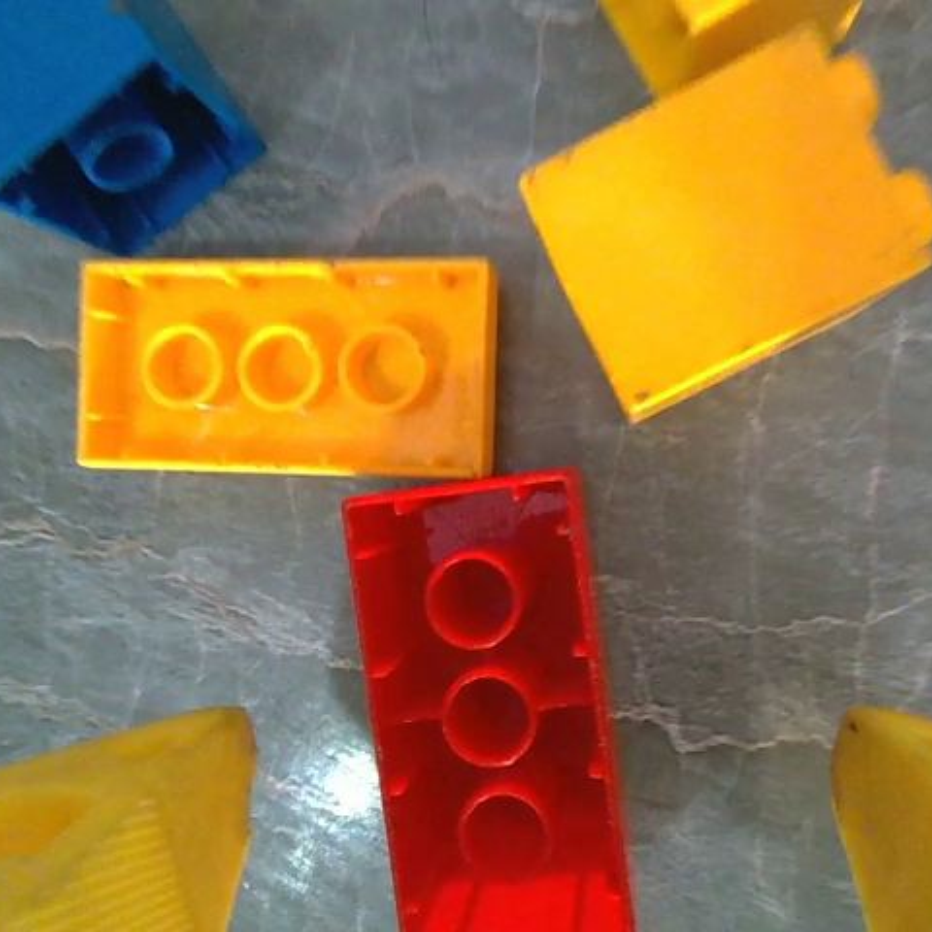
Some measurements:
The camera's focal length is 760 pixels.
(1) To widen the gap between the blue brick near (x=80, y=117) and the square-ish orange brick near (x=729, y=222) by nudging only the square-ish orange brick near (x=729, y=222), which side of the square-ish orange brick near (x=729, y=222) do you touch, left or right, in the camera's view?
Solution: Left.
(2) If the blue brick near (x=80, y=117) were pushed directly away from the centre of the photo, which way would it move in the image, left or right?
Solution: Left.
(3) Is the long orange brick near (x=284, y=364) closer to the right or left edge of the photo?
Solution: Left.
(4) If the long red plastic brick near (x=490, y=748) and the long orange brick near (x=284, y=364) got mixed up and traded places, where would the long orange brick near (x=284, y=364) sit relative to the long red plastic brick near (x=490, y=748) afterward, right or left?
Solution: Right.
(5) Sweeping your eyes across from the left edge, would the square-ish orange brick near (x=729, y=222) be seen after or before the midpoint?
Solution: After.
